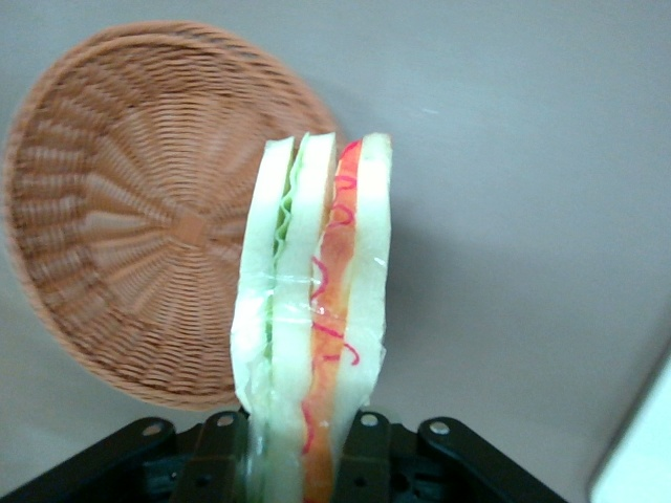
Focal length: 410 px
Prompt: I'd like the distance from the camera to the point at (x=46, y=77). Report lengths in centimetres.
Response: 29.3 cm

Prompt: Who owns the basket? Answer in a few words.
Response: Can't tell from the photo.

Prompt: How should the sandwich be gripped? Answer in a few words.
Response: Gently, without squashing it.

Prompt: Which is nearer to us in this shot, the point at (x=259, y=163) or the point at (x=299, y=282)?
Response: The point at (x=299, y=282)

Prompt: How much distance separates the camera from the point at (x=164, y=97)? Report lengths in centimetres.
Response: 32.5 cm

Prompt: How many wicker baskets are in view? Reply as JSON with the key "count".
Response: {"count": 1}

